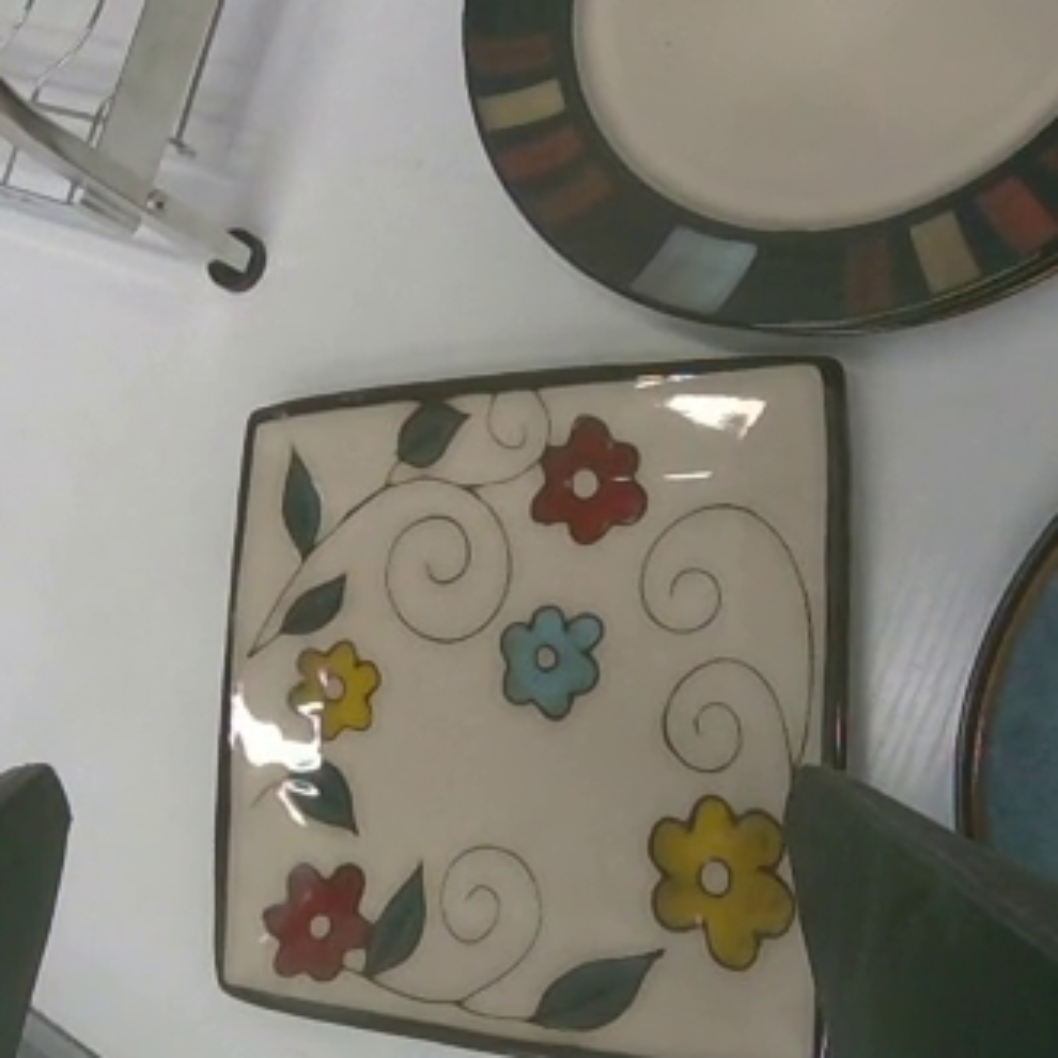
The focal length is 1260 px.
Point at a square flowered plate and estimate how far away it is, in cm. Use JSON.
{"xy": [533, 671], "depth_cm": 41.1}
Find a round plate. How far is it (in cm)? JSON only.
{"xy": [841, 100], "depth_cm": 35.2}
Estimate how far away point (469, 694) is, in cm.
42.2
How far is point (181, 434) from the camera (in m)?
0.49
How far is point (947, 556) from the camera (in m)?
0.36
